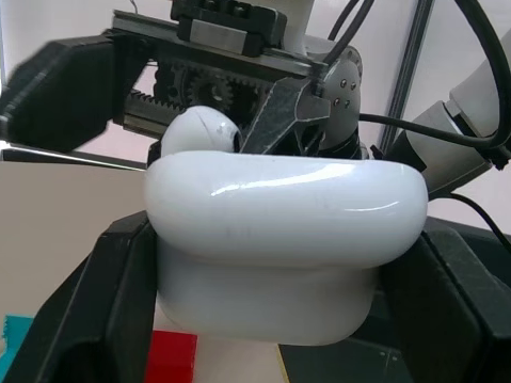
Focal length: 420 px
> Would the white case seen at (281, 248) go between two walls 0.02 m apart? True or false?
false
> What's the distance from my viewpoint to the white case seen at (281, 248)? Roughly is fine.
0.08 m
